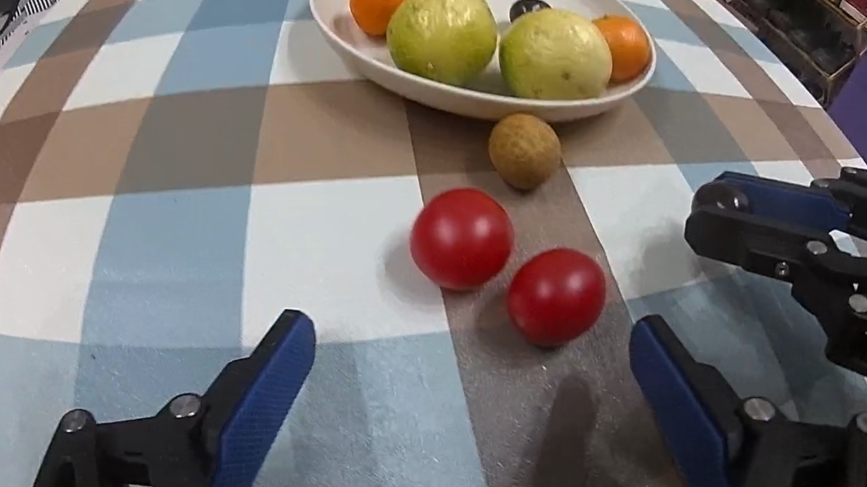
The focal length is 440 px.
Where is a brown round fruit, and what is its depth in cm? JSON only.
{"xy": [523, 151], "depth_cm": 15.9}
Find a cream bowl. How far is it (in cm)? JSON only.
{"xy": [483, 96], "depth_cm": 16.5}
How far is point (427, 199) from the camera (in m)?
0.165
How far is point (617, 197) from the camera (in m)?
0.184
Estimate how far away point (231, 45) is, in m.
0.208
